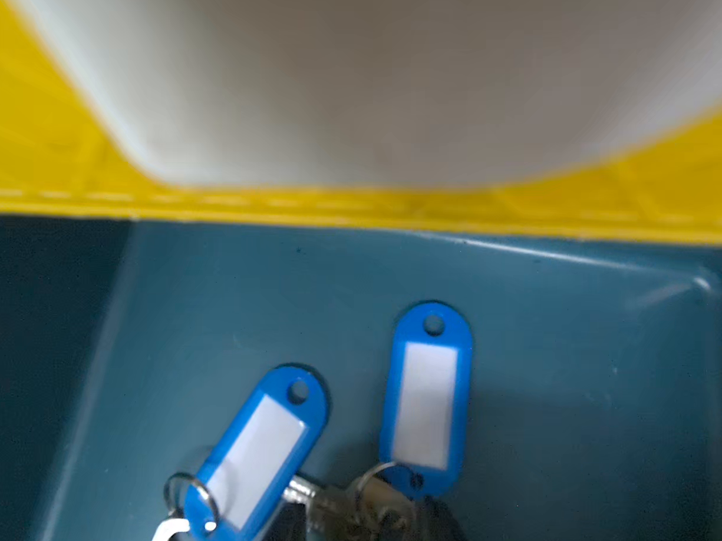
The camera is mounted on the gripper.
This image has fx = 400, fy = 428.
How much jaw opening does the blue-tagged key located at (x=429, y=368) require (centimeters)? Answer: About 2.3 centimetres
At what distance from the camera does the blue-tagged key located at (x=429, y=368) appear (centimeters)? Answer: About 11.5 centimetres
